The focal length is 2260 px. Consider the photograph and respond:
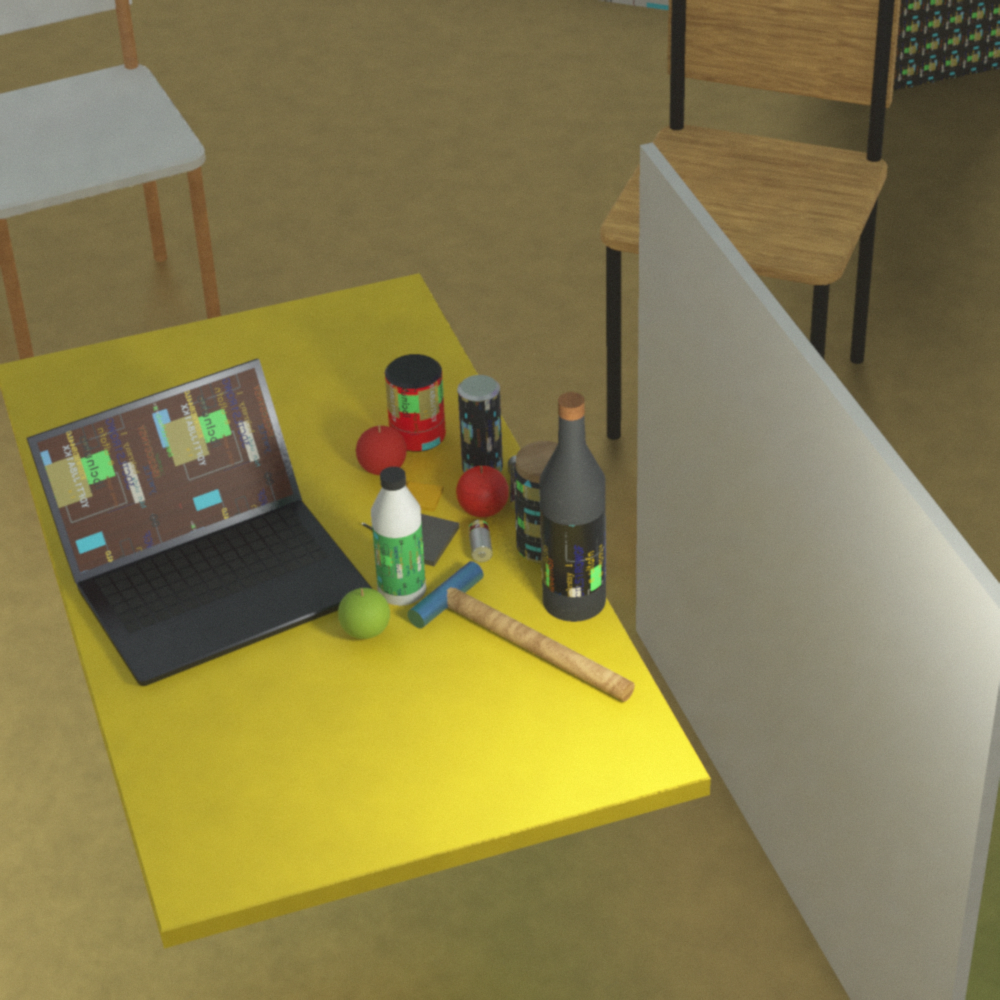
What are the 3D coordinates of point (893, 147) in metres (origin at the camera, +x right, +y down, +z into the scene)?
(0.886, -0.793, 5.089)

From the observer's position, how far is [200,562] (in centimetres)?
277.3

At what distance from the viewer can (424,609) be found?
105.33 inches

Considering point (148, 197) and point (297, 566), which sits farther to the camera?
point (148, 197)

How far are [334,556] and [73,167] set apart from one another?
1.732m

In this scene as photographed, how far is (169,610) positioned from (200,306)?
2065mm

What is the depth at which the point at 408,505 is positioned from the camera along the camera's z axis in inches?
103.99

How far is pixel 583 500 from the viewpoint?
8.433 feet

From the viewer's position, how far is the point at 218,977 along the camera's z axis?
3.337 metres

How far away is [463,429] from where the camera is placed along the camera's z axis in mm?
2856

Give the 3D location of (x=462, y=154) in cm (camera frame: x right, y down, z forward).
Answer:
(-8.5, -78.3, 512.6)

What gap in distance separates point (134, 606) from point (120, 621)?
0.029m

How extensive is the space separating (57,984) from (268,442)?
1.000m

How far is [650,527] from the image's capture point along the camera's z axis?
12.031 ft

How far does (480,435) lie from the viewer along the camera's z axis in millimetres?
2848

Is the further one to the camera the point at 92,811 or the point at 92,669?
the point at 92,811

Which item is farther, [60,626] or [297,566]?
[60,626]
